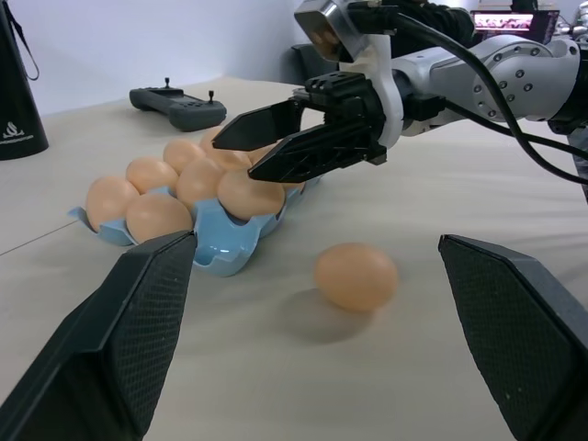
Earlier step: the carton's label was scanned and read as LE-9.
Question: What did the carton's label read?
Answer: LE-9

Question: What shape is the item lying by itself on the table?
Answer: Oval, rounded

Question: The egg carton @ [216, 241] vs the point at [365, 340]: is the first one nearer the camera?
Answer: No

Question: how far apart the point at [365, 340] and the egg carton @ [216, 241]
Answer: The actual distance between the point at [365, 340] and the egg carton @ [216, 241] is close to 119 millimetres.

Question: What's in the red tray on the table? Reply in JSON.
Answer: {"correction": "the tray is light blue, not red", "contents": "brown eggs"}

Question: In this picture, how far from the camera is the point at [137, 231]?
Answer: The point at [137, 231] lies at roughly 235 millimetres from the camera.

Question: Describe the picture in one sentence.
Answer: A robot arm with a black gripper reaches over a light-coloured table holding a blue tray of brown eggs, with one more egg lying apart and a dark gripper's fingers in the foreground.

